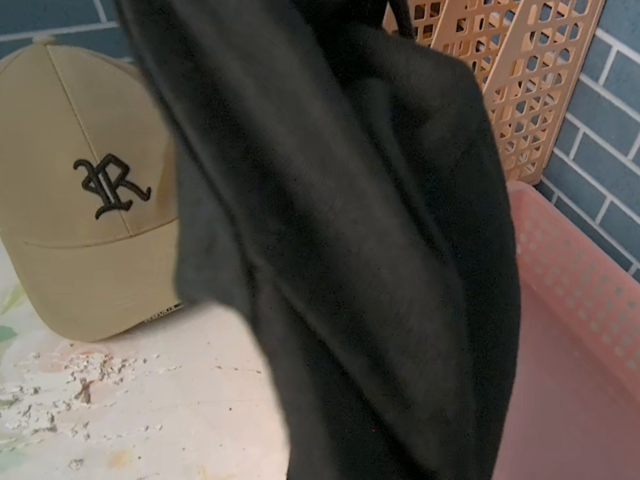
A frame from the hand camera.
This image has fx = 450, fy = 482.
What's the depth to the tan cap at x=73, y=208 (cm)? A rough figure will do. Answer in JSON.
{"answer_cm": 42}
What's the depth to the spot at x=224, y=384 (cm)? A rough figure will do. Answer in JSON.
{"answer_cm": 37}
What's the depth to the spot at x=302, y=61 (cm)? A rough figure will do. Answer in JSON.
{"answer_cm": 7}
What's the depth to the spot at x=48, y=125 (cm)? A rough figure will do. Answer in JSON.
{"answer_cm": 42}
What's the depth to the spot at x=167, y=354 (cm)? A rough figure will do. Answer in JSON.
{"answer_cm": 40}
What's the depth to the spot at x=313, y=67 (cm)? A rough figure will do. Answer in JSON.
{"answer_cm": 7}
